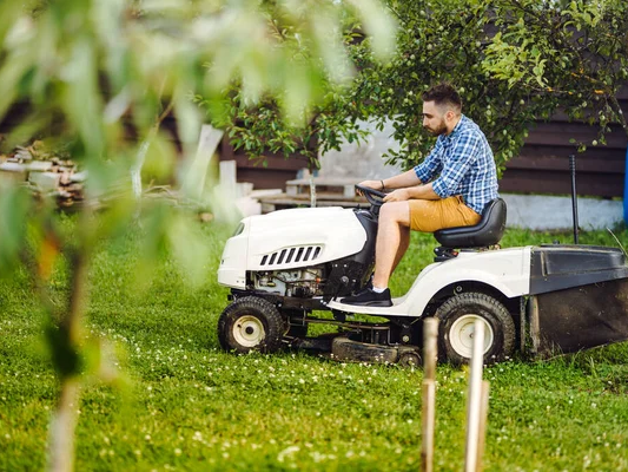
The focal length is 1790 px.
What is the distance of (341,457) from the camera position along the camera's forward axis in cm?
637

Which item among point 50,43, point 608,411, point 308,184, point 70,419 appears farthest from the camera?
point 308,184

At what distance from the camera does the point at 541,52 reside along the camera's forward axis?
32.8ft

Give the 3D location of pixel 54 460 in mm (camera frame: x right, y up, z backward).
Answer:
(-694, -601, -4806)

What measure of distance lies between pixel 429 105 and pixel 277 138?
166 inches

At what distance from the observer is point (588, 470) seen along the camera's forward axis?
666 cm

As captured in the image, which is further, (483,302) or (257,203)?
(257,203)

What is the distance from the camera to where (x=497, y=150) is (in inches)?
461

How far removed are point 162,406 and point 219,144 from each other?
41.9 ft

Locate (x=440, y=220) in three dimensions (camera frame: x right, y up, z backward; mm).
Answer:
(682, 86, -9696)

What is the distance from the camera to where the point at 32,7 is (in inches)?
192

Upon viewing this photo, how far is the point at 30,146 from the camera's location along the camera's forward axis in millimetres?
20571

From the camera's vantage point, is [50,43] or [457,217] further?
[457,217]

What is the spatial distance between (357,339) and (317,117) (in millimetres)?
5017

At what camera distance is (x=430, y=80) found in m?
11.6

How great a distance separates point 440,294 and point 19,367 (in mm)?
2298

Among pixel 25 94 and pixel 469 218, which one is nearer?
pixel 25 94

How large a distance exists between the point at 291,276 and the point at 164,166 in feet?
20.3

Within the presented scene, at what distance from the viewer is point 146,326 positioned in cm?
1183

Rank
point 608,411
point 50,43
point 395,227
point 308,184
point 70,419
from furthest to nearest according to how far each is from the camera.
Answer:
point 308,184 → point 395,227 → point 608,411 → point 70,419 → point 50,43

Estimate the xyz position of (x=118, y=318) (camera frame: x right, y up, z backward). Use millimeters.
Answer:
(-1336, -559, -12263)

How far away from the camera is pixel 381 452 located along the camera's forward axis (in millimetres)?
6561

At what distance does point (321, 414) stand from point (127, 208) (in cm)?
391
